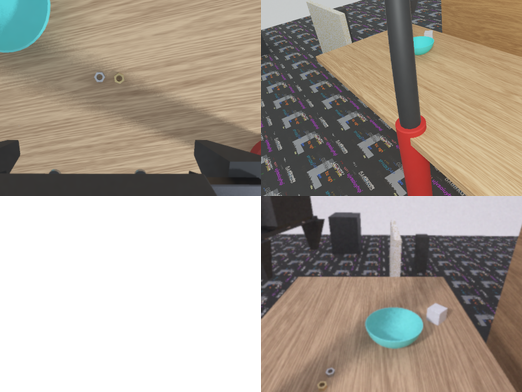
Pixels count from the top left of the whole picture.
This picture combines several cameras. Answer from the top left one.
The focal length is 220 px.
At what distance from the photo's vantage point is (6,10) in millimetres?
349

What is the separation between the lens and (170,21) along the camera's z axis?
364 mm

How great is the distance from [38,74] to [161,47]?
215 mm

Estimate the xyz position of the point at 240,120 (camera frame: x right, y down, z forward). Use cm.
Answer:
(19.4, 4.0, 40.9)

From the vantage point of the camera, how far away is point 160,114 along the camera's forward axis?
402 millimetres

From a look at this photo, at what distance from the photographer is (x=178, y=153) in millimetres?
421

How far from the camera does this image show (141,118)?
403 mm

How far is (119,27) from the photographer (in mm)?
364

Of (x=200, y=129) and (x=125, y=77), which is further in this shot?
(x=200, y=129)

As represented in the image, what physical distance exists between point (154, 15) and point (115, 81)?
124mm

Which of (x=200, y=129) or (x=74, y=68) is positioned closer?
(x=74, y=68)

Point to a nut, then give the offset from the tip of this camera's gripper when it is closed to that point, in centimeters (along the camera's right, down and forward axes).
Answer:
(119, 81), offset (-0.4, -5.9, 23.9)

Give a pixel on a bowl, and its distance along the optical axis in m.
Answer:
(2, 21), 0.352 m

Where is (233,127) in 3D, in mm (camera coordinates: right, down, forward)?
(184, 53, 412)

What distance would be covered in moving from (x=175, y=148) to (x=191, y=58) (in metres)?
0.165

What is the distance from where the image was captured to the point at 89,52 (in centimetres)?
37.3

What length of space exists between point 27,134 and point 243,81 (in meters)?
0.394

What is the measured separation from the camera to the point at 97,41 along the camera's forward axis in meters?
0.369
